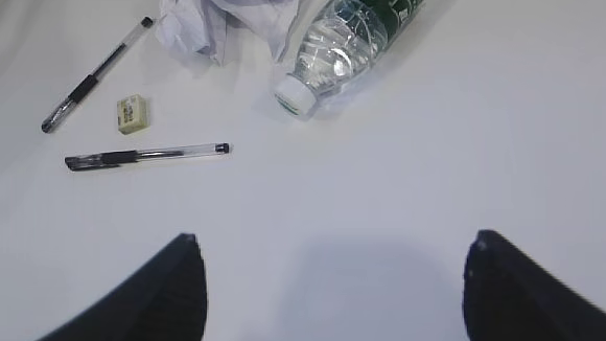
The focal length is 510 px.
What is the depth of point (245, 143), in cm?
42.9
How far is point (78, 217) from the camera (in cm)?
43.0
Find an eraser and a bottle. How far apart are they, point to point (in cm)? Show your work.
Eraser: at (130, 113), depth ≈ 46.1 cm
Bottle: at (354, 28), depth ≈ 40.0 cm
Gap in the image plane ≈ 20.8 cm
Depth gap = 46.1 − 40.0 = 6.1 cm
Straight-line distance = √(gap in the image plane² + depth gap²) = √(20.8² + 6.1²) = 21.7 cm
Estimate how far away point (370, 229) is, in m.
0.365
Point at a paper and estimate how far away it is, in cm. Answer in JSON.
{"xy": [225, 2], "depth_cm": 46.3}
